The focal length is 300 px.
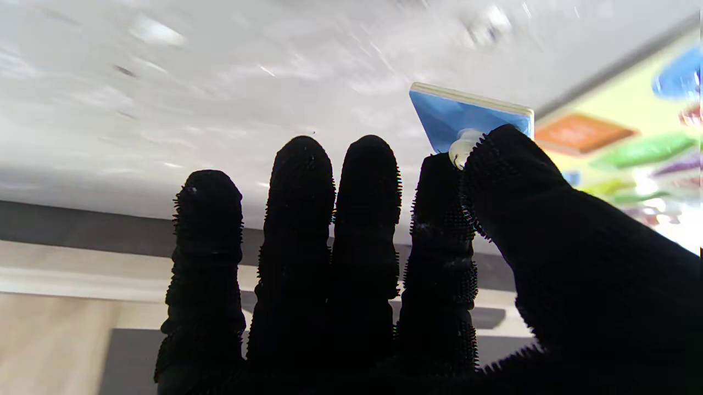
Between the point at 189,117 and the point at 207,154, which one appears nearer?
the point at 189,117

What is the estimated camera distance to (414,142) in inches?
8.02

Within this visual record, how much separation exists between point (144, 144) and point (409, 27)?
20.1cm

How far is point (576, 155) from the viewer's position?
8.22 inches

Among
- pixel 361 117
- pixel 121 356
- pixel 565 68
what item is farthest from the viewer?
pixel 121 356

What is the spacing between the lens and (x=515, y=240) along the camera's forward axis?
63mm

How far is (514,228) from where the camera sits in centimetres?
6.4

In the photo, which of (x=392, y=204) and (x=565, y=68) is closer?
(x=392, y=204)

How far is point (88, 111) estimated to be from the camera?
6.93 inches

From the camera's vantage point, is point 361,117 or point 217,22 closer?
point 217,22

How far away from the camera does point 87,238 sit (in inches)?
16.04

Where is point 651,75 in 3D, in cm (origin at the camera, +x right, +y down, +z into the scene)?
(13.7, -5.6, 13.3)

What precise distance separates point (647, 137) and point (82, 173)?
44.5 cm

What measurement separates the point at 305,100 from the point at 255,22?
0.051 metres

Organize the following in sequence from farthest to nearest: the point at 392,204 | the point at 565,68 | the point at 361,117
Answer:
the point at 361,117, the point at 565,68, the point at 392,204

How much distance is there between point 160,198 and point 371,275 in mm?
346

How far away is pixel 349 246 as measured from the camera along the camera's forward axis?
0.307ft

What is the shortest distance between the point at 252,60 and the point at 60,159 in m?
0.232

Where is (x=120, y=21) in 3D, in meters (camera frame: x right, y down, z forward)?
(-0.088, -0.070, 0.115)

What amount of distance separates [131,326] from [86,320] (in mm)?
52

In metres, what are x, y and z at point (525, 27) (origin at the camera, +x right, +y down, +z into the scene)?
(0.068, -0.066, 0.113)

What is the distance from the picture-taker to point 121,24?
0.117 m

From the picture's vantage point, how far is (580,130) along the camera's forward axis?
0.178m
